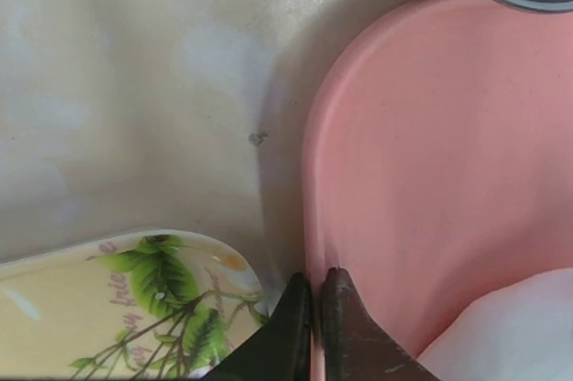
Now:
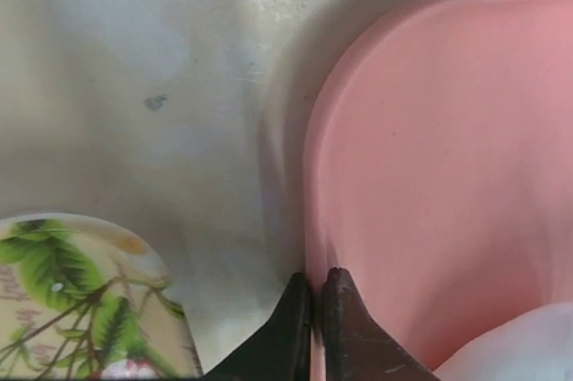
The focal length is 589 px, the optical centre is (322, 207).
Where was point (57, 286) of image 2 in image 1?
[160, 295]
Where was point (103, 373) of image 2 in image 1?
[188, 376]
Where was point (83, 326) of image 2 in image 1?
[176, 332]
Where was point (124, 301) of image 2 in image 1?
[214, 312]
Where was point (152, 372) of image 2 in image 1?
hidden
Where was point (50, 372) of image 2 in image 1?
[144, 372]
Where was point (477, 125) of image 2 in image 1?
[535, 169]
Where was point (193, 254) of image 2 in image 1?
[275, 274]
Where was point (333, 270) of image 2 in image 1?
on the gripper
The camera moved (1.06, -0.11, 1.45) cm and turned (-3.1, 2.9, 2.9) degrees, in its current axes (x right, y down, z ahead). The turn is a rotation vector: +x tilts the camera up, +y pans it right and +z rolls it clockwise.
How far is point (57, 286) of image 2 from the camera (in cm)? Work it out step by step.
Same point in image 1: (160, 295)
Lens distortion: small
Corrected for the turn = (160, 295) rotated by (3.1, -2.9, -2.9) degrees = (133, 273)
Shift in x = 133 − 57 = 76 px
Pixels from centre = 133 − 322 = -189 px
Depth = (focal length × move right − pixels from centre × move ahead) ÷ shift = (589 × 1.06 − (-189) × 1.45) ÷ 76 = (624.34 − (-274.05)) ÷ 76 = 898.39 ÷ 76 = 11.8 cm
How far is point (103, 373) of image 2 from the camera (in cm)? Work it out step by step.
Same point in image 1: (188, 376)
Lens distortion: small
Corrected for the turn = (188, 376) rotated by (3.1, -2.9, -2.9) degrees = (166, 351)
Shift in x = 166 − 103 = 63 px
Pixels from centre = 166 − 322 = -156 px
Depth = (focal length × move right − pixels from centre × move ahead) ÷ shift = (589 × 1.06 − (-156) × 1.45) ÷ 63 = (624.34 − (-226.2)) ÷ 63 = 850.54 ÷ 63 = 13.5 cm
